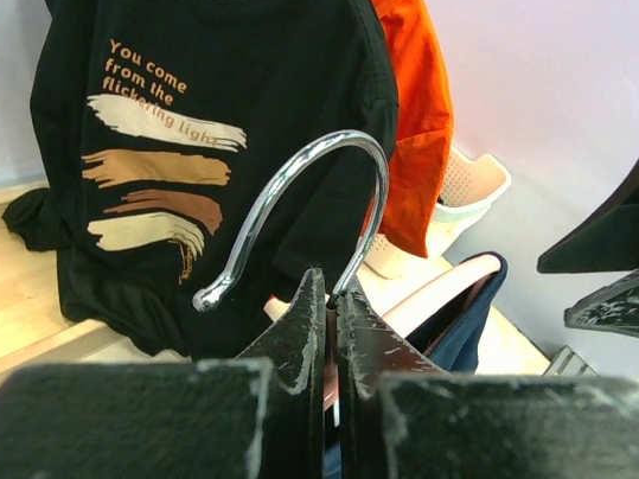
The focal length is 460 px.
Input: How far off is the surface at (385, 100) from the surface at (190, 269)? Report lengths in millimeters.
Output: 331 mm.
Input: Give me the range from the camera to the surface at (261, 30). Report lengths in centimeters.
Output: 38 cm.
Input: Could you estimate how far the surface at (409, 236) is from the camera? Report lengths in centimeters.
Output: 49 cm.
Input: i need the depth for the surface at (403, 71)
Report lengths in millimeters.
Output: 441 mm.
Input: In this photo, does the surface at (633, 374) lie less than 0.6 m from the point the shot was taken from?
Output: No.
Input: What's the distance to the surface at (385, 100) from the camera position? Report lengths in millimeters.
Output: 351 mm.
